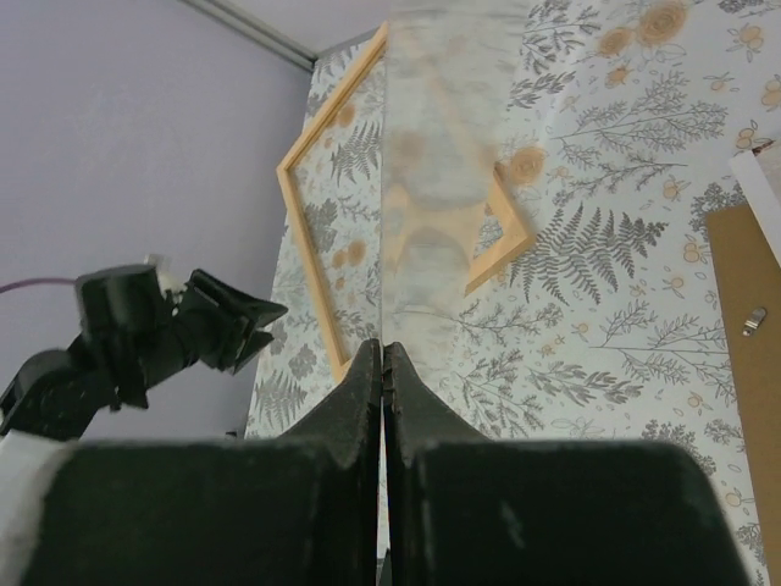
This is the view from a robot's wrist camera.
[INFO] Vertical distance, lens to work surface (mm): 444
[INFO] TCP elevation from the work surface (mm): 340
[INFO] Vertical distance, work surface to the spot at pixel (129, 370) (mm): 299
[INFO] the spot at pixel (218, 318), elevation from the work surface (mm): 207
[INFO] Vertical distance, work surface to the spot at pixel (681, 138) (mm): 0
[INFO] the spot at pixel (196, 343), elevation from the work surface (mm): 231
